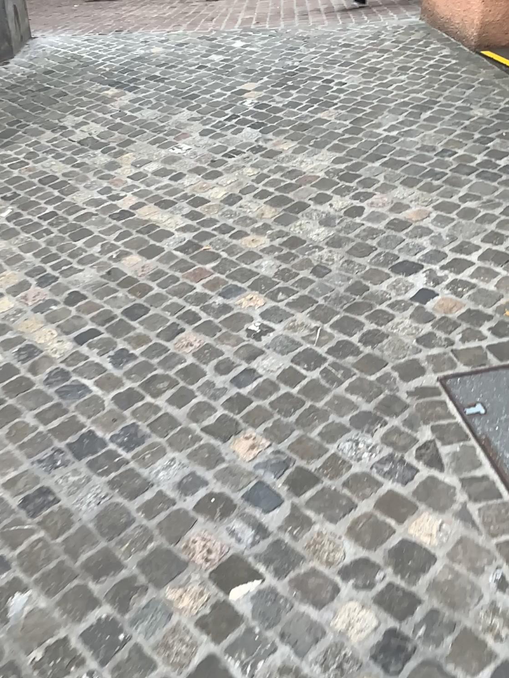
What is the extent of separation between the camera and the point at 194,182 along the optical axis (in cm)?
348

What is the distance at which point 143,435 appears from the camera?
2.11 meters

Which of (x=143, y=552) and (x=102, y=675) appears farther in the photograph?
(x=143, y=552)

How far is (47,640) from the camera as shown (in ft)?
5.20

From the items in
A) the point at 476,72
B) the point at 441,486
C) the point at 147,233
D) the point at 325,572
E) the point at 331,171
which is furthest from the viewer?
the point at 476,72

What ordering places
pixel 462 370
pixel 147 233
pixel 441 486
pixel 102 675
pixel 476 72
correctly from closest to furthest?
1. pixel 102 675
2. pixel 441 486
3. pixel 462 370
4. pixel 147 233
5. pixel 476 72

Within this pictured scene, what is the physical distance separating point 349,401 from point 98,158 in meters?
2.38

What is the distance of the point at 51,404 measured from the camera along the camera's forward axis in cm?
226

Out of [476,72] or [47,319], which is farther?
[476,72]

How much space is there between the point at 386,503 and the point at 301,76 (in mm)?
3460

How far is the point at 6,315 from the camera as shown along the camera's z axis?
272cm

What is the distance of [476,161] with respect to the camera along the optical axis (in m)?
3.30

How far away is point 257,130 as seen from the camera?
3.92 meters

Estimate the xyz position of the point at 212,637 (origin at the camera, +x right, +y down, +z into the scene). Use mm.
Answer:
(-90, 632, 1553)

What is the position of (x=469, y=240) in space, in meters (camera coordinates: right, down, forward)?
(0.80, -0.37, 2.76)

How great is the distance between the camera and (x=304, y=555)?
171 cm

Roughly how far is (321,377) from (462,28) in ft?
11.7

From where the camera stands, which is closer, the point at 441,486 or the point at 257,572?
the point at 257,572

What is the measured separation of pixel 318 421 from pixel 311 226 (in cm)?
116

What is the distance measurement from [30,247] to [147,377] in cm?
117

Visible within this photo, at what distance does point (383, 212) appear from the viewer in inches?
119

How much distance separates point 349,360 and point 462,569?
797 mm

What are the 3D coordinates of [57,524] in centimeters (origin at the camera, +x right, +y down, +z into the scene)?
(-50, 47, 186)
